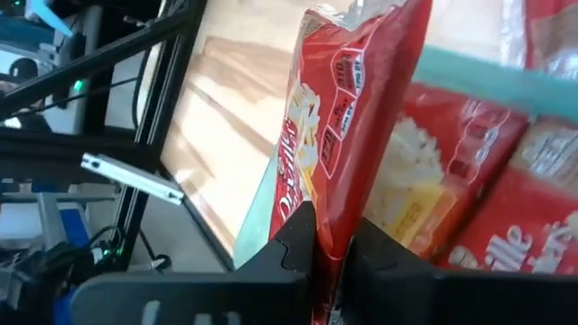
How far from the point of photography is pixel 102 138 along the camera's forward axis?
437 millimetres

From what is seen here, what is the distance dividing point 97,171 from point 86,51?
1.239ft

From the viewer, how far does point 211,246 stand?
363 mm

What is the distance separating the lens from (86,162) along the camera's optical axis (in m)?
0.41

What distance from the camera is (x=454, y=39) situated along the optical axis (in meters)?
0.17

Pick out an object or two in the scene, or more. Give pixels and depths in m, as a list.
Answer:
- bag [333, 212]: 0.077 m

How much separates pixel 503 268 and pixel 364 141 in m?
0.12

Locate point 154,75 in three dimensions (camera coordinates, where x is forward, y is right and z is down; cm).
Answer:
(47.1, -22.0, -14.3)

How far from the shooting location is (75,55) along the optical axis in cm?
64.2

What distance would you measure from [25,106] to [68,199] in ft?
9.08

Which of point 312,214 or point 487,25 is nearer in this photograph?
point 312,214

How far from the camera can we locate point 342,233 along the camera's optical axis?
0.250 ft

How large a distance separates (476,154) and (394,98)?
10.2 cm

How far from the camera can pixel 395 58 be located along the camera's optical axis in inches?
2.64

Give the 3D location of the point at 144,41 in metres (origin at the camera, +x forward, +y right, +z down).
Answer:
(0.398, -0.201, -0.169)

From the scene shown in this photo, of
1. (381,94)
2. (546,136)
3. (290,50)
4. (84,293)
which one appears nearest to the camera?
(84,293)

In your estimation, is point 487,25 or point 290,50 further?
point 290,50

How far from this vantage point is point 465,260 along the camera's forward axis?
5.71 inches
